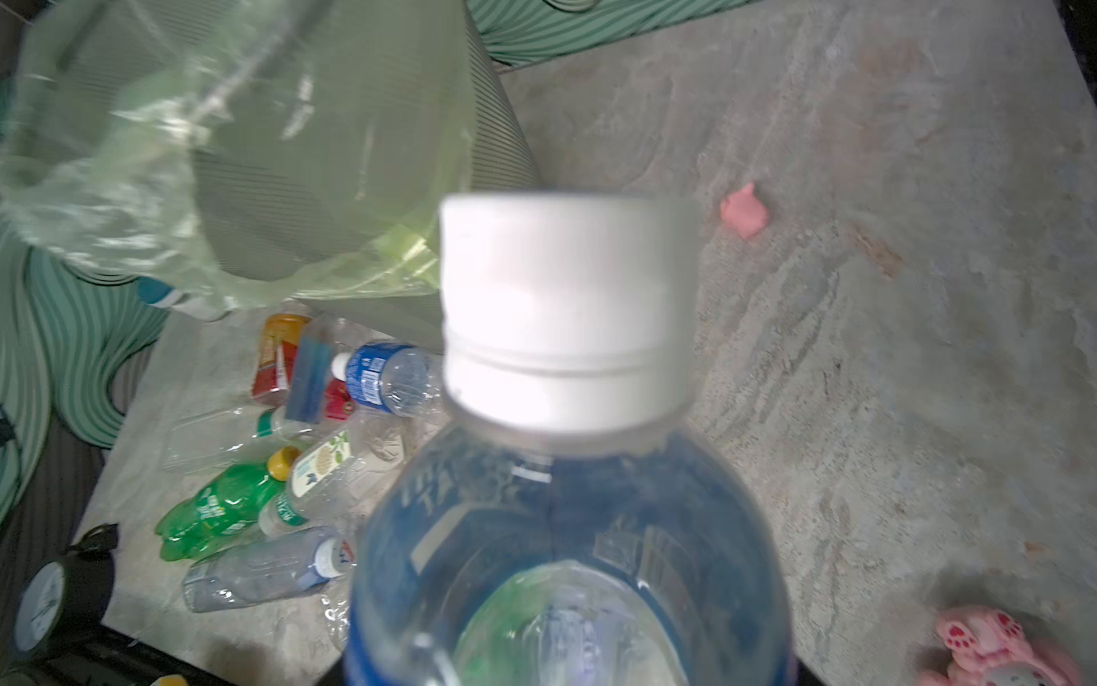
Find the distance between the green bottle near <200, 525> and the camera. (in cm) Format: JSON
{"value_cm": 39.0}
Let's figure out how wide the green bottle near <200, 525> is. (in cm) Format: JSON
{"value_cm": 5.7}
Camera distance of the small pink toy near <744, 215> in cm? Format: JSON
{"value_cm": 33.2}
